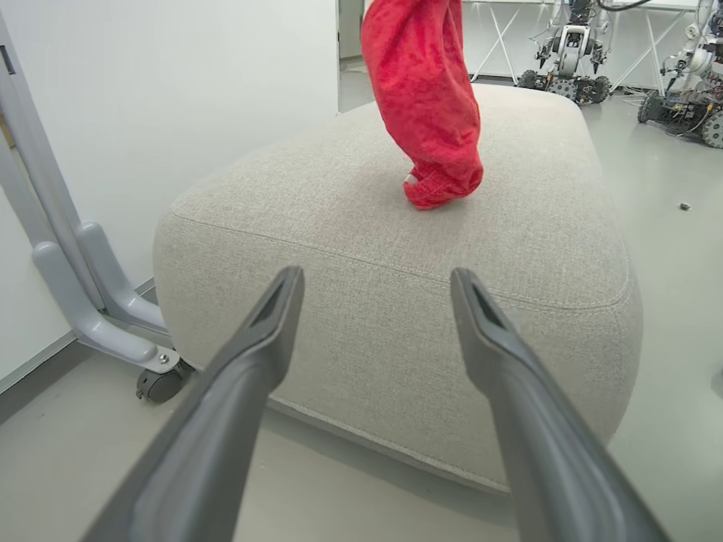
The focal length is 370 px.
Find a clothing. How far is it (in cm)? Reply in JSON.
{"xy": [411, 27], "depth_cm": 28.2}
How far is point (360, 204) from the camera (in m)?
0.395
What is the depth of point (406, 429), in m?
0.391
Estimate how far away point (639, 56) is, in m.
2.591
